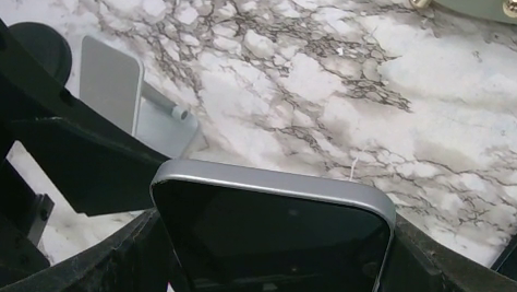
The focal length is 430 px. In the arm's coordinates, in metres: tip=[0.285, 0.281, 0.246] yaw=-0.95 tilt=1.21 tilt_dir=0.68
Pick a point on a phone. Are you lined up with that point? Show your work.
Phone: at (281, 252)
Going straight down, the gripper lands at: (274, 221)
Offset right in the image: about 0.005 m
Offset up in the image: about -0.013 m
Image right, in the arm's axes = (cos(yaw), sin(yaw)) = (cos(-0.95), sin(-0.95)) = (0.582, -0.813)
Image up, in the arm's axes = (-sin(yaw), cos(yaw)) = (0.813, 0.582)
Move = offset right * image right + offset up * image up = 0.005 * (0.582, -0.813) + (-0.013) * (0.813, 0.582) = (-0.008, -0.012) m
Target = tip + move = (0.285, 0.281) + (-0.008, -0.012) = (0.277, 0.269) m
Length of the move = sqrt((-0.008)^2 + (-0.012)^2) = 0.014 m
Lined up (within 0.02 m)? 0.014 < 0.02, so yes
